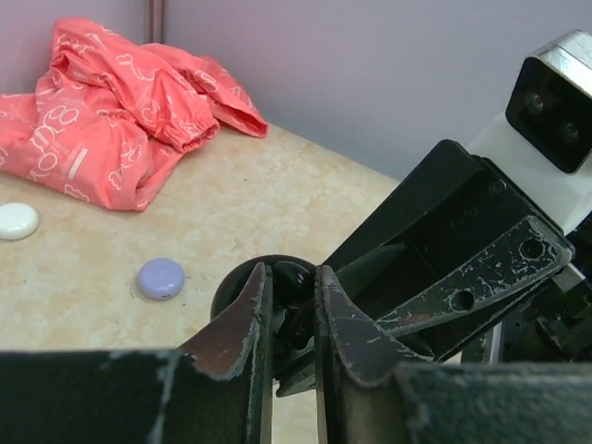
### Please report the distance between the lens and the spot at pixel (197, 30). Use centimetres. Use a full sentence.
The range from the camera to the spot at pixel (197, 30) is 79.4 cm.

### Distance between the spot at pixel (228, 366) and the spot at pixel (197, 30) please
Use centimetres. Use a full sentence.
In the real scene, the spot at pixel (228, 366) and the spot at pixel (197, 30) are separated by 83.4 cm, point to point.

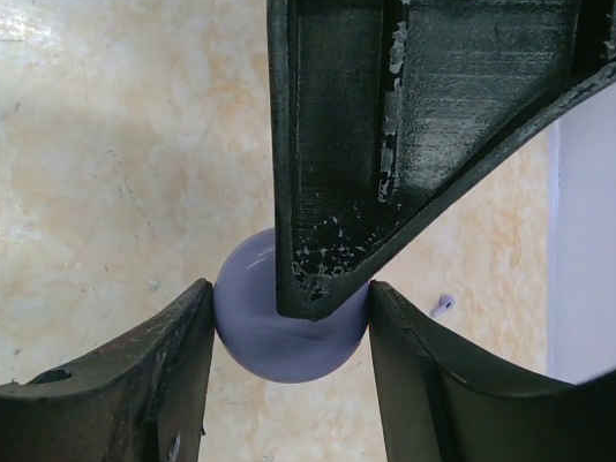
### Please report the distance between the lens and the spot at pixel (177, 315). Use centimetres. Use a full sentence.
The range from the camera to the spot at pixel (177, 315) is 11.0 cm.

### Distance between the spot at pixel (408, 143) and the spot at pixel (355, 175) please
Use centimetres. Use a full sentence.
In the real scene, the spot at pixel (408, 143) and the spot at pixel (355, 175) are separated by 1.3 cm, point to point.

